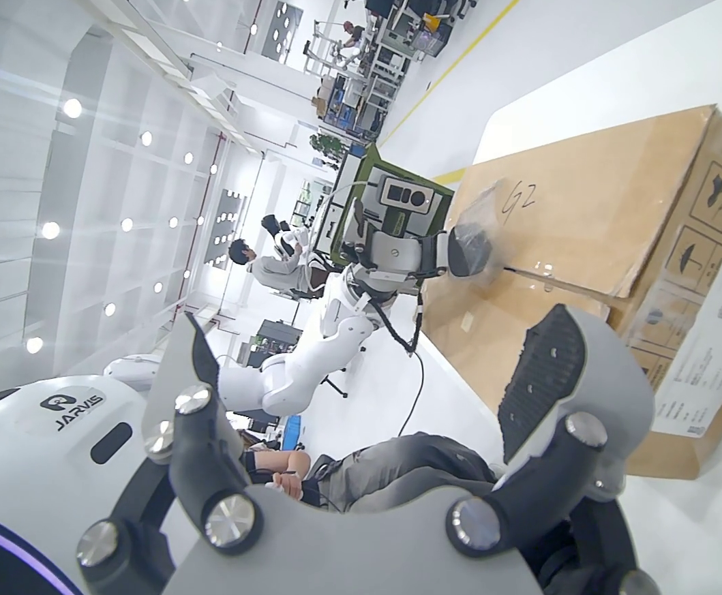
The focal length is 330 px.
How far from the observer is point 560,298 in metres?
0.23

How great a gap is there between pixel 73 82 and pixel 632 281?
17.551 ft

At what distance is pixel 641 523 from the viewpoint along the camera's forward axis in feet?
0.86

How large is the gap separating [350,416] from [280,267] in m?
1.59

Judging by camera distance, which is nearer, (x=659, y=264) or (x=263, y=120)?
(x=659, y=264)

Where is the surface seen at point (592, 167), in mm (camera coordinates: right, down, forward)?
(177, -100, 235)

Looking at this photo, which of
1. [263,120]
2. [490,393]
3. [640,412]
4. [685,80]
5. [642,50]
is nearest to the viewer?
[640,412]

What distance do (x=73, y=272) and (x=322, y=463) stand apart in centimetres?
488.8

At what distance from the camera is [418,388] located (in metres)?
2.03

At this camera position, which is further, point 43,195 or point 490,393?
point 43,195

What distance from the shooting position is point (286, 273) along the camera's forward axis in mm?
3282

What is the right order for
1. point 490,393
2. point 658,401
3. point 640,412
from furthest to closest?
point 490,393 > point 658,401 > point 640,412

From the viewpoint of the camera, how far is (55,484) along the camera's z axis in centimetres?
31.1

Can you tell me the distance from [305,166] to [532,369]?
275.68 inches

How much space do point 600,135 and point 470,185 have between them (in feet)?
0.67

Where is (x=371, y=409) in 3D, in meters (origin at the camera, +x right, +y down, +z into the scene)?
(0.080, 0.919, 2.635)

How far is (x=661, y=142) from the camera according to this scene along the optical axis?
18.2cm

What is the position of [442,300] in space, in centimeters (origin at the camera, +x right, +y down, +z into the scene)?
(10.5, 0.6, 42.3)

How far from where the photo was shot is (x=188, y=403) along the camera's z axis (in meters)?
0.08

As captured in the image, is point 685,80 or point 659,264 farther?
point 685,80

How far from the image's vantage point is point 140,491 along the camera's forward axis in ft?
0.23

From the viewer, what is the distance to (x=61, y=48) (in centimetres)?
320.1

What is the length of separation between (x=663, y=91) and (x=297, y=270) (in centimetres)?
315.5
